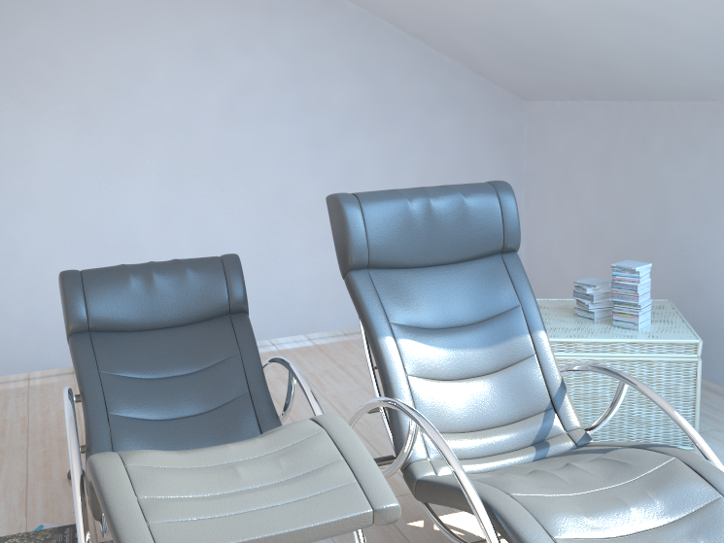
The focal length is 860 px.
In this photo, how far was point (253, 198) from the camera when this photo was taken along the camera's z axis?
543 cm

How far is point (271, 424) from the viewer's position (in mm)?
3170

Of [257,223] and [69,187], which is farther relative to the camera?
[257,223]

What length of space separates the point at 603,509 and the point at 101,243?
12.1 feet

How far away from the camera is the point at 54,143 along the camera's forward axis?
16.3 feet

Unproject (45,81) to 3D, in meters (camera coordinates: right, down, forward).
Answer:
(-1.80, -1.08, 4.88)

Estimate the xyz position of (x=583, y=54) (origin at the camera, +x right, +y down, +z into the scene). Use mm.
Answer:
(1155, -1130, 4467)

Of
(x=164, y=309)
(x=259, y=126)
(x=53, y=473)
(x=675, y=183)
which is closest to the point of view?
(x=164, y=309)

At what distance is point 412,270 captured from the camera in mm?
3242

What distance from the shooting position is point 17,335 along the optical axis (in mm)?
5092

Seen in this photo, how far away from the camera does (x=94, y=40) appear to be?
4.94m

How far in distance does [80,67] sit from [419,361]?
9.92 feet

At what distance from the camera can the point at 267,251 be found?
553 centimetres

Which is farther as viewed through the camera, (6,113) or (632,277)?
(6,113)

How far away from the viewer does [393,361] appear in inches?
117

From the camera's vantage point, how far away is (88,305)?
3.40m

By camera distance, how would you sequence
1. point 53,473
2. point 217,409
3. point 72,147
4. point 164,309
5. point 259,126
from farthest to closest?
point 259,126 > point 72,147 > point 53,473 > point 164,309 > point 217,409

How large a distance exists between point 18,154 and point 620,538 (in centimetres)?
399

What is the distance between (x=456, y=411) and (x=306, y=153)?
2868 mm

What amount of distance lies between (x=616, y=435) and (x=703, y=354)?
101cm

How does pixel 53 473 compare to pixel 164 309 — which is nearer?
pixel 164 309

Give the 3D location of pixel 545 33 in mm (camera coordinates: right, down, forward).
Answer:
(943, -1222, 4397)

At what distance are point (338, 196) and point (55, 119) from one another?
251cm
